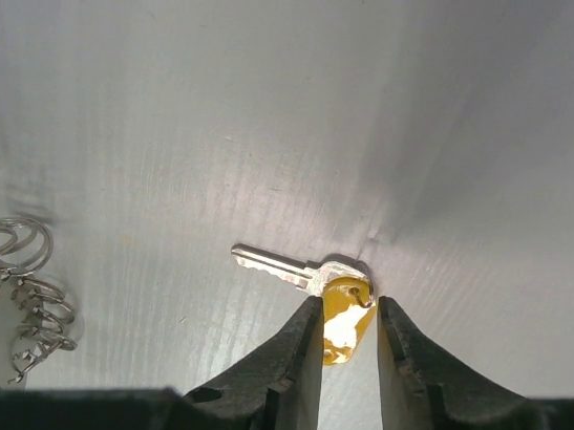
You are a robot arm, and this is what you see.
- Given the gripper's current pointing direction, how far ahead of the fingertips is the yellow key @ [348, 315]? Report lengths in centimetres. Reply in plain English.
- Looks like 1.3 centimetres.
